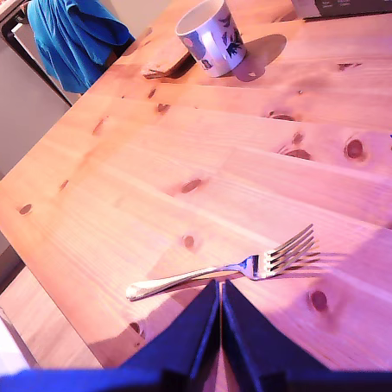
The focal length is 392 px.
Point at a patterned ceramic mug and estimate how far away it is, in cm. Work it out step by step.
Location: (211, 35)
Edge pixels: (191, 53), (235, 24)
Apparent span = √((235 - 191)² + (53 - 24)²) = 53 px
True span ≈ 7.5 cm
Distance = focal length · true span / apparent span = 392 · 7.5 / 53 = 55.5 cm
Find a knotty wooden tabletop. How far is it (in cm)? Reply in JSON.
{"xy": [149, 147], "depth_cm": 58.8}
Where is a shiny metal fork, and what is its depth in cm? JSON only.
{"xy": [226, 268], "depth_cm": 36.7}
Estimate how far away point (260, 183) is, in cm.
41.7
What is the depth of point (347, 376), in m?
0.057
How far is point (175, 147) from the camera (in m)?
0.551
